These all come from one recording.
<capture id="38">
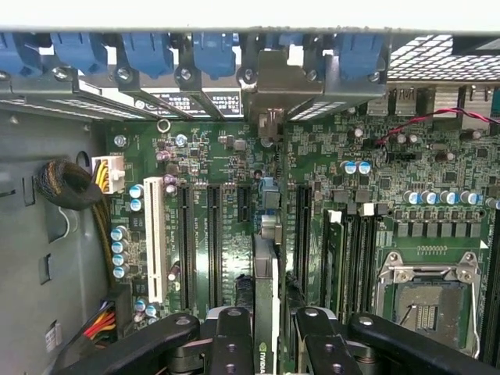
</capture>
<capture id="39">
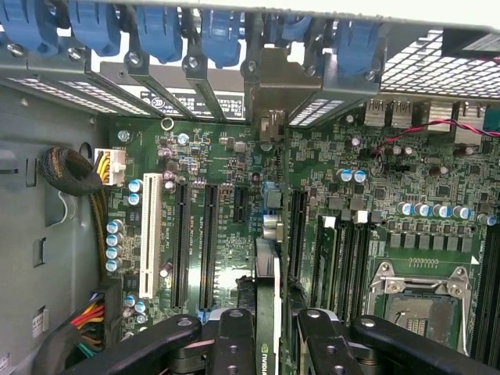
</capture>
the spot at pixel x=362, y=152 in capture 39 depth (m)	0.211
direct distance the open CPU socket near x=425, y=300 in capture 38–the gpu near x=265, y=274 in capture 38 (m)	0.159
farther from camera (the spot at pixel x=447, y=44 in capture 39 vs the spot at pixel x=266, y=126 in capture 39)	spot at pixel x=266, y=126 in capture 39
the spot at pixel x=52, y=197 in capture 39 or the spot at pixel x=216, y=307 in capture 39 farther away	spot at pixel x=216, y=307 in capture 39
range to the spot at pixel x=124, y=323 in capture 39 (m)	0.223
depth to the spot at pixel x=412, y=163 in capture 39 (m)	0.217
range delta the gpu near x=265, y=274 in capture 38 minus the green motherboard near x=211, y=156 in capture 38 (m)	-0.077
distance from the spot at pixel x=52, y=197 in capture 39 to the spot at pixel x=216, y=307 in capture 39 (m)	0.130
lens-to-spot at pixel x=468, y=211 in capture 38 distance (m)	0.216
